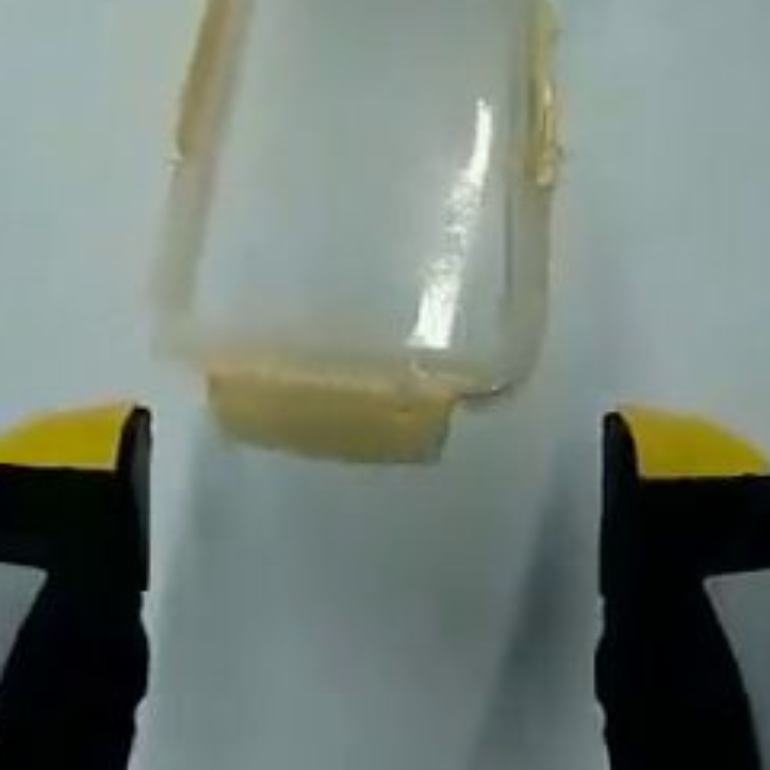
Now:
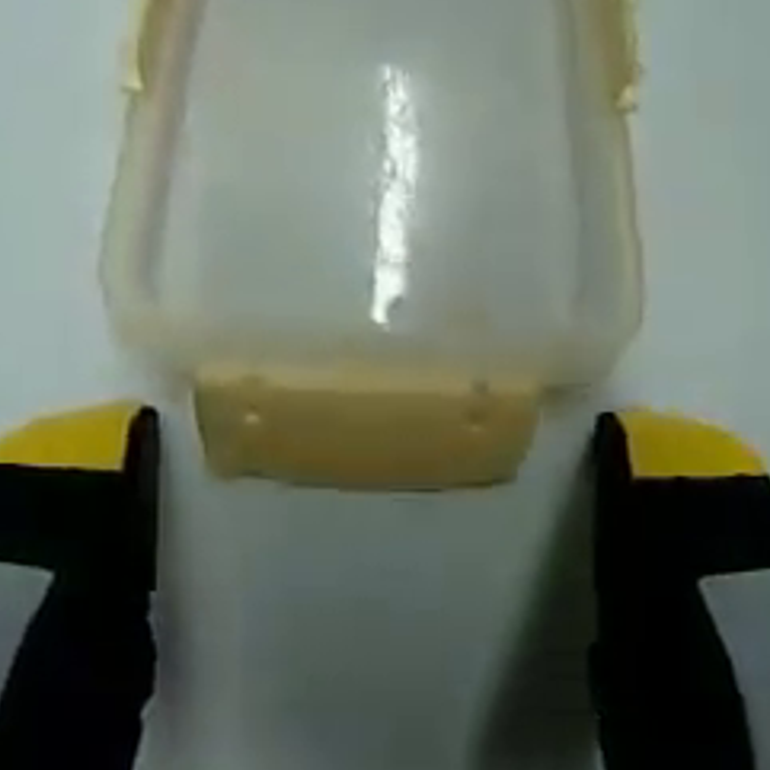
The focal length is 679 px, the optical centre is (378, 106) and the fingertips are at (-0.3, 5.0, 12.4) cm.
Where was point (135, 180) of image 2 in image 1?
[177, 227]
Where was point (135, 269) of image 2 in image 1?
[174, 293]
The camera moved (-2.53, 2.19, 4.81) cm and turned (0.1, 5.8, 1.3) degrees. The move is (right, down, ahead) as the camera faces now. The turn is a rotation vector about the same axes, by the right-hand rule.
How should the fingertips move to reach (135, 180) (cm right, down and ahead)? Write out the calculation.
Match in image 1: (177, 227)
Lens distortion: small
Corrected for the turn = (177, 227) rotated by (-0.1, -5.8, -1.3) degrees = (103, 238)
Parallax in y = 238 − 180 = 58 px
Pixels from centre = 238 − 106 = 132 px
Depth = (focal length × move down − pixels from centre × move ahead) / parallax = (679 × 2.19 − 132 × 4.81) / 58 = (1487.01 − 634.92) / 58 = 852.09 / 58 = 14.7 cm
Right of the camera ≈ -5.5 cm
Down from the camera ≈ 1.7 cm
From the fingertips = (right, down, depth) − fingertips = (-5.5, 1.7, 14.7) − (-0.3, 5.0, 12.4) = (-5.2, -3.3, 2.3) cm
Between the fingers? no
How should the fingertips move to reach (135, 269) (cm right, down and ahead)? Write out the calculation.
Match in image 1: (174, 293)
Lens distortion: too large to triangulate
Estimated depth ≈ 13.6 cm
Right of the camera ≈ -5.2 cm
Down from the camera ≈ 3.5 cm
From the fingertips = (right, down, depth) − fingertips = (-5.2, 3.5, 13.6) − (-0.3, 5.0, 12.4) = (-4.9, -1.5, 1.2) cm
Between the fingers? maybe
